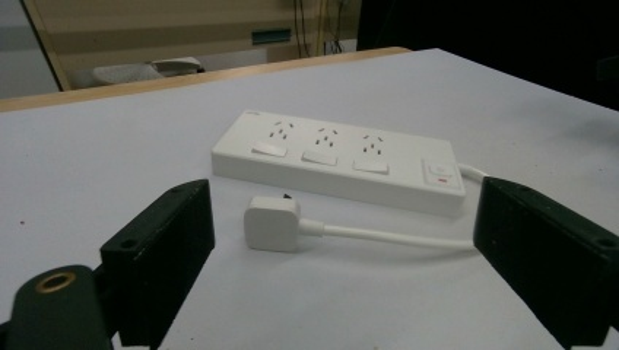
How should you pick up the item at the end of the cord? Grip its body, not the cord
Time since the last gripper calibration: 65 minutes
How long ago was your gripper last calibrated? 65 minutes ago
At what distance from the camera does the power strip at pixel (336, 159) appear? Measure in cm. 27.1 cm
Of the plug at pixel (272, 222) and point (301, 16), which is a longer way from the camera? Point (301, 16)
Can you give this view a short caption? Gripper near a white power strip and plug
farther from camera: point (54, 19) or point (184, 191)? Point (54, 19)
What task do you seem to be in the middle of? I seem to be reaching to grasp the white plug of a power strip.
